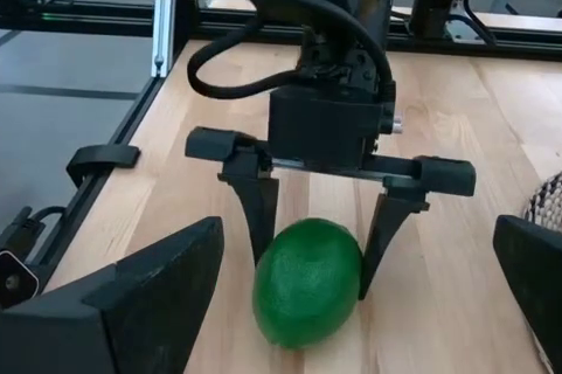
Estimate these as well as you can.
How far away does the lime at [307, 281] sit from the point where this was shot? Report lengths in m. 0.223 meters.
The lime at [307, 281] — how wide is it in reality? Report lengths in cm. 6.4 centimeters.
